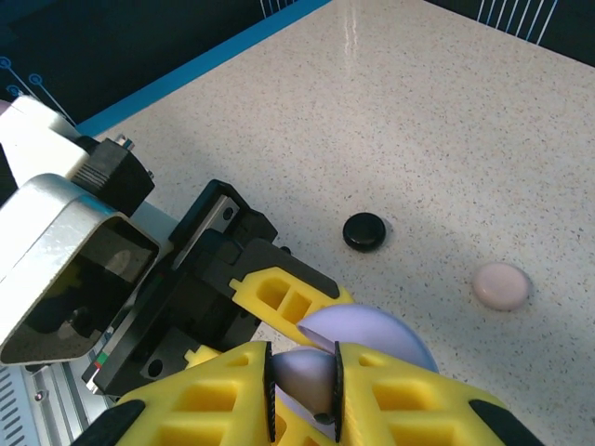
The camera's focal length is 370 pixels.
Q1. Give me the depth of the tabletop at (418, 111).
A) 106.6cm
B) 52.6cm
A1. B

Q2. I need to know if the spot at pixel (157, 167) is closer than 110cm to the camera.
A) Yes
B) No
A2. A

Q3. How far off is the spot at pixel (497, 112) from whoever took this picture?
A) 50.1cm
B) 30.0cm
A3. A

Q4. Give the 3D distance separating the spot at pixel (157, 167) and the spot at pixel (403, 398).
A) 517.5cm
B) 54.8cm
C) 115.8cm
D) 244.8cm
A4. B

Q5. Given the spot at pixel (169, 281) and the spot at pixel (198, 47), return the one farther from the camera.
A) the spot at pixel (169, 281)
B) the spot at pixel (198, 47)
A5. B

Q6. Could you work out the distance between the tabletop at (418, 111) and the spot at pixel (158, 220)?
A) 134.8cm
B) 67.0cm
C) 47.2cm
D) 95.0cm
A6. C

